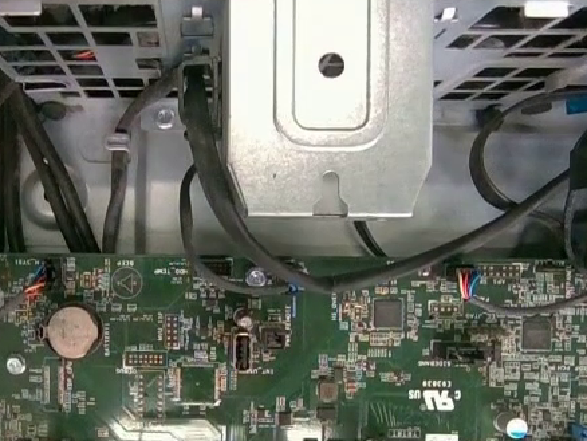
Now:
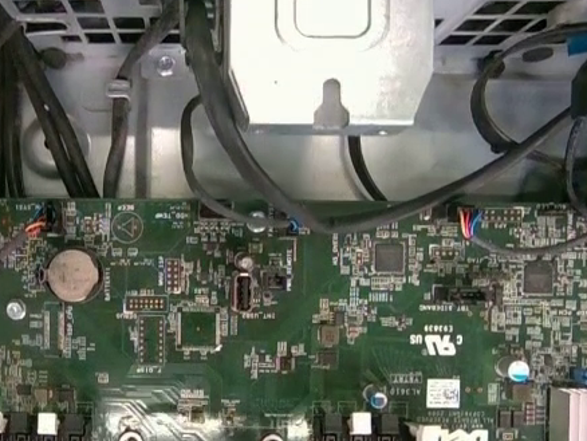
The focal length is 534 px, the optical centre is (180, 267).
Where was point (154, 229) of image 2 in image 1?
[154, 285]
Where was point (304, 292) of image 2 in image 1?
[303, 348]
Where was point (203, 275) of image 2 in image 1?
[202, 331]
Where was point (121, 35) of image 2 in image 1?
[120, 92]
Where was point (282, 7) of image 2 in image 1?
[281, 99]
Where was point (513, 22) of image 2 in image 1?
[512, 83]
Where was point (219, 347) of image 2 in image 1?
[218, 402]
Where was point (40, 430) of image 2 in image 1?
out of view
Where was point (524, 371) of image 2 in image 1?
[522, 429]
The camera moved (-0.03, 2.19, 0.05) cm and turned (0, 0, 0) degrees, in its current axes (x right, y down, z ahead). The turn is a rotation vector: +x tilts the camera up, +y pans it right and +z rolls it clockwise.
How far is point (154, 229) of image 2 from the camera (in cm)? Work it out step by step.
In image 1: (154, 285)
Lens distortion: small
Corrected for the turn = (154, 285) rotated by (0, 0, 0) degrees = (154, 285)
Parallax in y = 285 − 229 = 56 px
Pixels from centre = 285 − 267 = 18 px
Depth = (focal length × move down − pixels from centre × move ahead) / parallax = (534 × 2.19 − 18 × 0.05) / 56 = (1169.46 − 0.9) / 56 = 1168.56 / 56 = 20.9 cm
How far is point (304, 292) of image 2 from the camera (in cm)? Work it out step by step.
In image 1: (303, 348)
Lens distortion: small
Corrected for the turn = (303, 348) rotated by (0, 0, 0) degrees = (303, 348)
Parallax in y = 348 − 292 = 56 px
Pixels from centre = 348 − 267 = 81 px
Depth = (focal length × move down − pixels from centre × move ahead) / parallax = (534 × 2.19 − 81 × 0.05) / 56 = (1169.46 − 4.05) / 56 = 1165.41 / 56 = 20.8 cm
